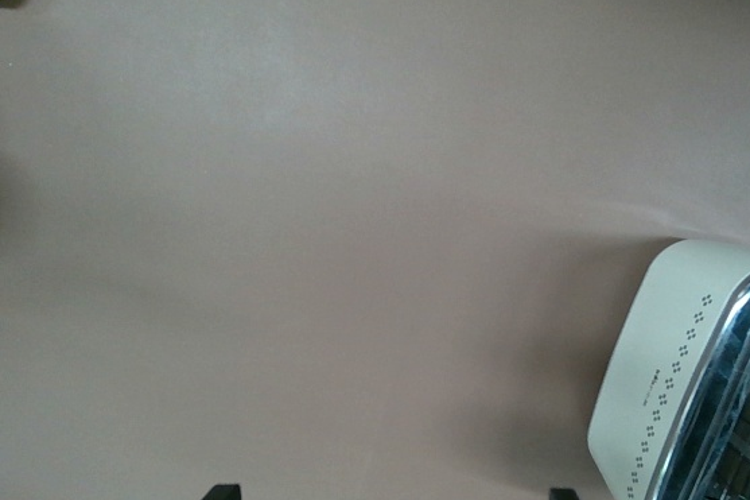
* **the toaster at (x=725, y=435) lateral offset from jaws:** Right: 8.4 in.
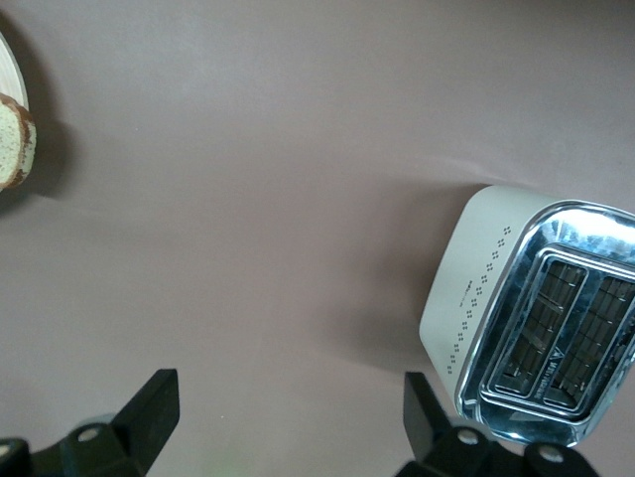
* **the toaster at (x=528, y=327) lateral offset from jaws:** Right: 8.7 in.
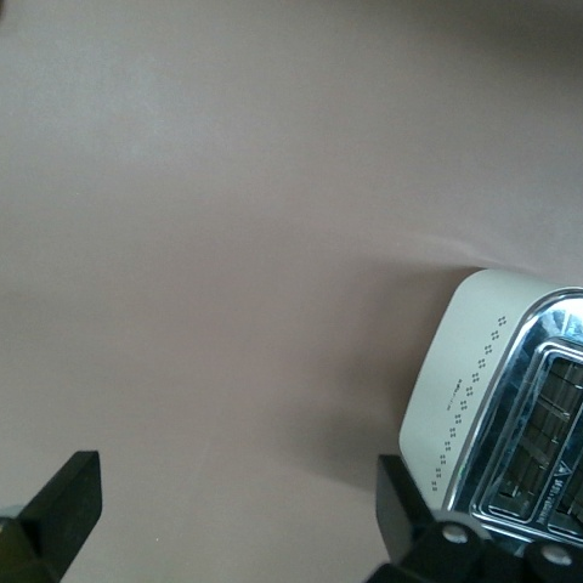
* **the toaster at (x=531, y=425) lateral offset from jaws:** Right: 9.0 in.
